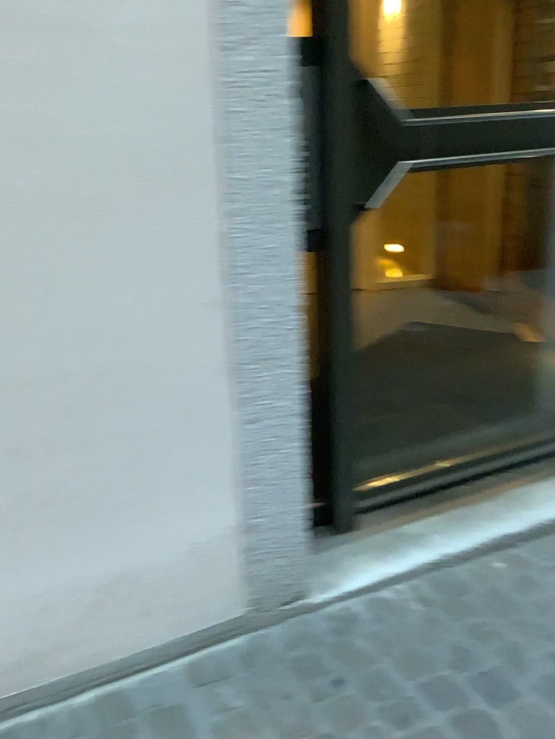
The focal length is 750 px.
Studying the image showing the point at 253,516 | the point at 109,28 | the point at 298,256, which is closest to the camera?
the point at 109,28

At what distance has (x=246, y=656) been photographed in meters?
1.71

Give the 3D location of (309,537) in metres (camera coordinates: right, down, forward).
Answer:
(0.09, 0.45, 2.03)

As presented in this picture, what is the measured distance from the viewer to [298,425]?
1679 millimetres

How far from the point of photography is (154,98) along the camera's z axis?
4.34 ft

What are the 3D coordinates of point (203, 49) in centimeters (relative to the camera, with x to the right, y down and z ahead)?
(-13, -58, 134)

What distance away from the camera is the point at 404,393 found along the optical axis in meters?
3.13

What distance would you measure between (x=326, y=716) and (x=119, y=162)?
117 centimetres

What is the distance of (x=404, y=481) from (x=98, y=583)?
43.4 inches

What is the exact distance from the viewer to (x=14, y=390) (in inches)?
54.1

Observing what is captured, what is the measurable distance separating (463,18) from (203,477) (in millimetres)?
3902

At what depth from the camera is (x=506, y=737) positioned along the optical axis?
1.51 meters

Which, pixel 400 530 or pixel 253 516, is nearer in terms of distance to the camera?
pixel 253 516

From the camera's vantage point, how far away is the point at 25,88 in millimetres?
1228

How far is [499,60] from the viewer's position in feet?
13.2

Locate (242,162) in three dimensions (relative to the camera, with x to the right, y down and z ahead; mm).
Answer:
(-68, -402, 1438)

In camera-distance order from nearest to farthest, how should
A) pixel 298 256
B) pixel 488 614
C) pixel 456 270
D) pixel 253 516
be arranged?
1. pixel 298 256
2. pixel 253 516
3. pixel 488 614
4. pixel 456 270

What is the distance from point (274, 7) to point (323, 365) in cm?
90

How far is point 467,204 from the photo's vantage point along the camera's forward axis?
433 centimetres

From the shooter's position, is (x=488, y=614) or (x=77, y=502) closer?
(x=77, y=502)

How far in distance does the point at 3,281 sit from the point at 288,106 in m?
0.63

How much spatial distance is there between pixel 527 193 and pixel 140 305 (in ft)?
10.2

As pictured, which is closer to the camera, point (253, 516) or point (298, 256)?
point (298, 256)
